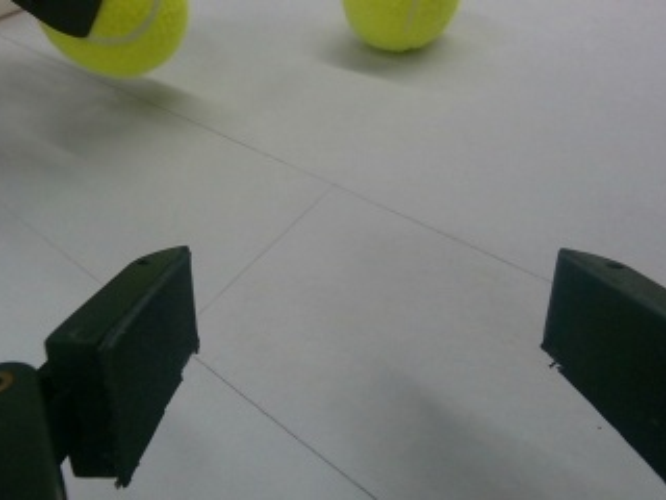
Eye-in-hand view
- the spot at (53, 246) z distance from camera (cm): 18.4
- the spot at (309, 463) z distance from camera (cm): 12.5
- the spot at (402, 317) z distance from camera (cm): 15.4
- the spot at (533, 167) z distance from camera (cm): 19.9
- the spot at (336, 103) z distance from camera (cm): 24.1
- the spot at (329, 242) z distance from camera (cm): 17.8
